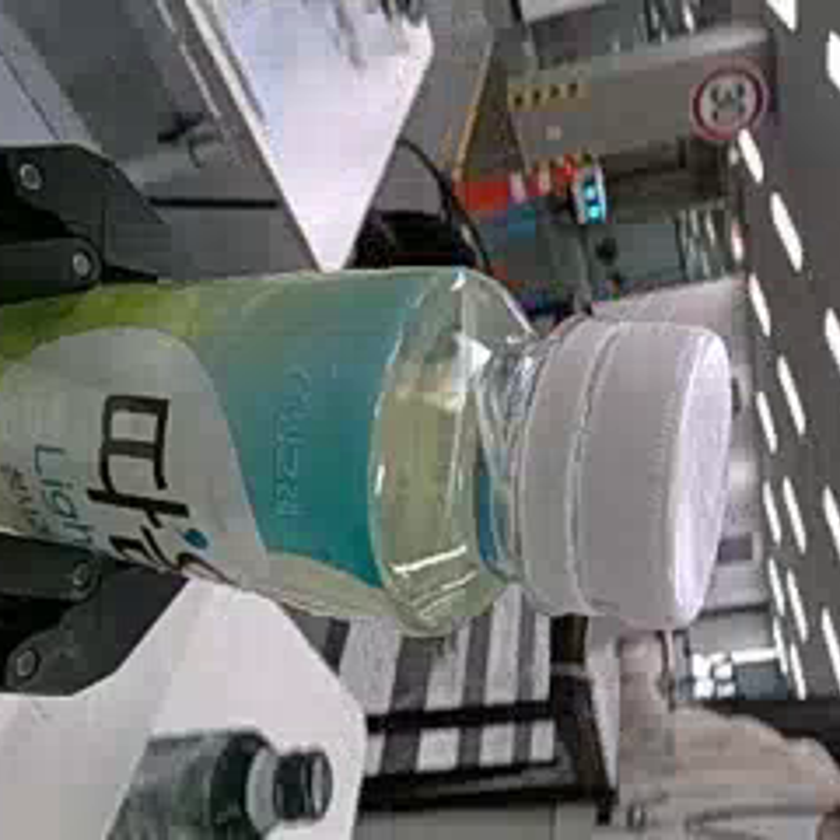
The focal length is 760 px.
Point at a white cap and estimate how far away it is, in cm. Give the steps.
Position in the image: (621, 477)
Edges: (616, 612), (630, 322)
Apparent span = sqrt((630 - 616)^2 + (612 - 322)^2) = 290 px
Physical span ≈ 3.6 cm
Distance = focal length * physical span / apparent span = 760 * 3.6 / 290 = 9.4 cm
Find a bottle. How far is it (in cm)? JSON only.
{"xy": [316, 439], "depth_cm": 9.1}
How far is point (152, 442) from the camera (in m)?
0.100
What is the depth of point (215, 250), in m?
2.050
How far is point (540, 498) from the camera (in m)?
0.091
